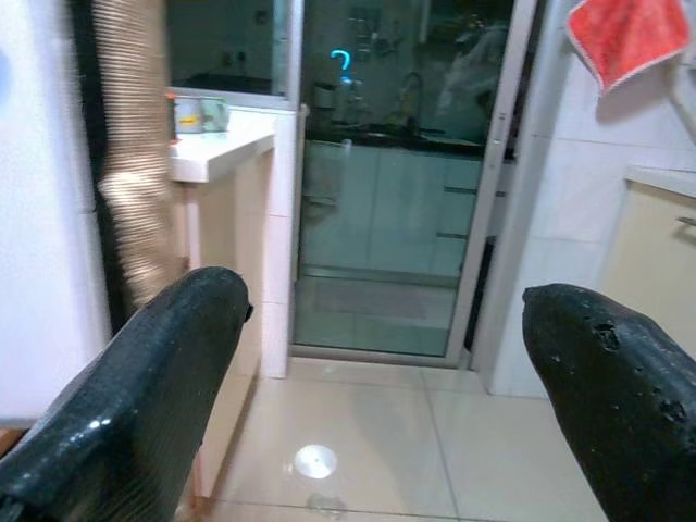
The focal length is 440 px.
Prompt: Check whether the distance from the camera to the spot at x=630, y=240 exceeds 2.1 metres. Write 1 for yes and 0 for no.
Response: 0

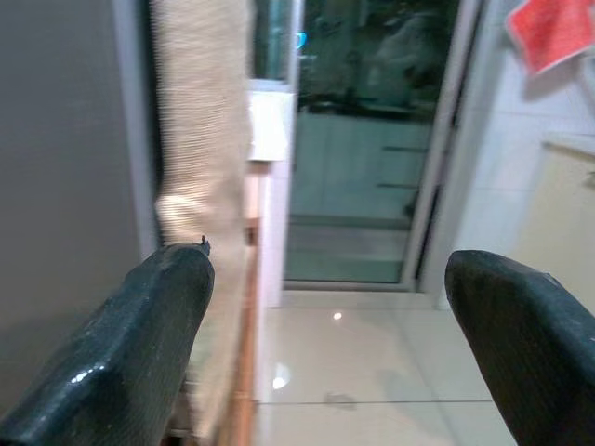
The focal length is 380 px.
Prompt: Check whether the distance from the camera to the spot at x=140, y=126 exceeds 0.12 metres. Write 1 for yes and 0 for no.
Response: 1

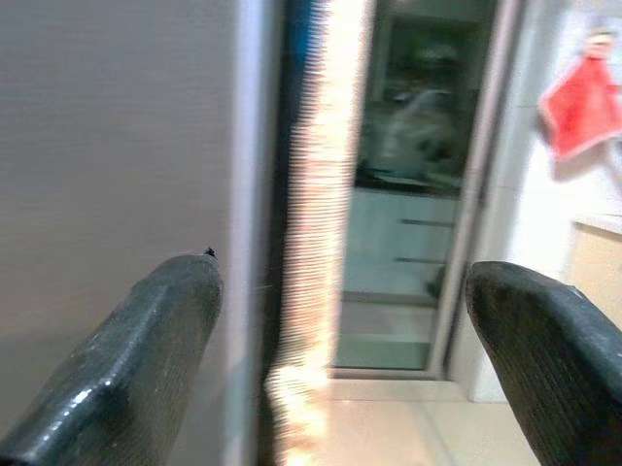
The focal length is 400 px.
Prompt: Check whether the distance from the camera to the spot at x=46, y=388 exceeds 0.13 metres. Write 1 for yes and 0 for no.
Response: 0

